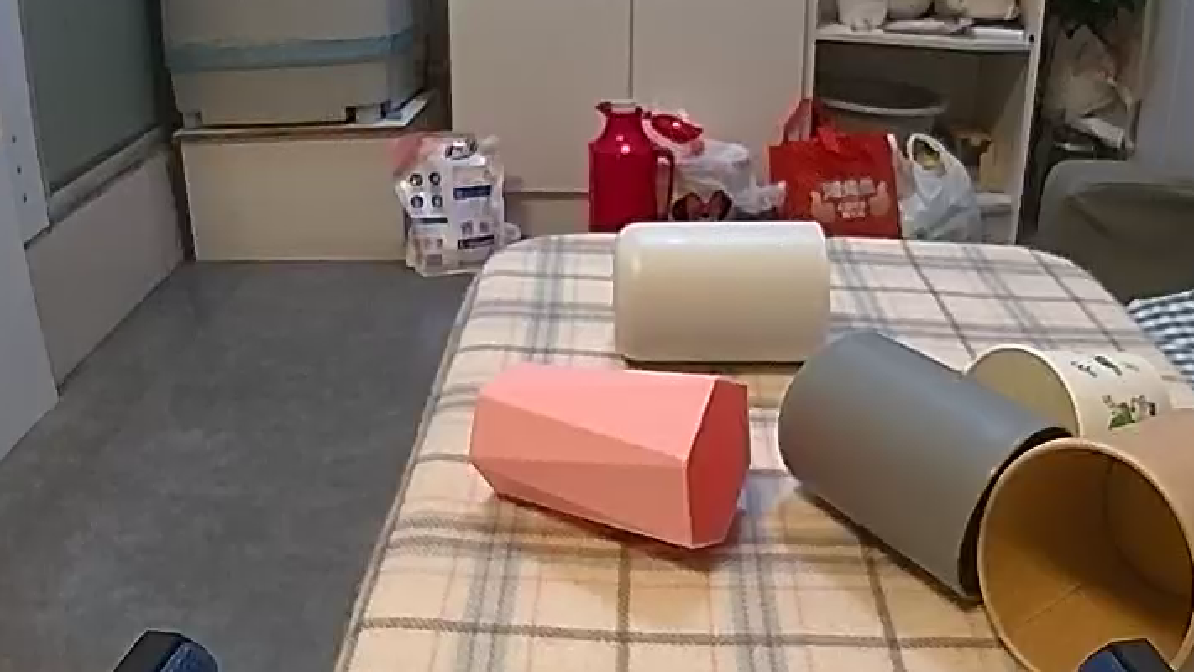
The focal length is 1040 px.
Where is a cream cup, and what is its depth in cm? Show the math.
Pixel: (721, 293)
Endpoints: (613, 297), (830, 297)
Span in pixels = 830 - 613 = 217 px
Actual span ~ 10.4 cm
Depth = focal length * actual span / span in pixels = 1040 * 10.4 / 217 = 49.8 cm
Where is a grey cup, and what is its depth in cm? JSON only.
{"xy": [892, 452], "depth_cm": 36.3}
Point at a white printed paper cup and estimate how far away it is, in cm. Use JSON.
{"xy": [1075, 385], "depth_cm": 37.8}
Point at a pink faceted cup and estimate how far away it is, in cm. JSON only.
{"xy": [612, 452], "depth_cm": 36.8}
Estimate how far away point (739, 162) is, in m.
1.834
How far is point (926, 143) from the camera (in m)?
1.996
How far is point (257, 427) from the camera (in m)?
1.449
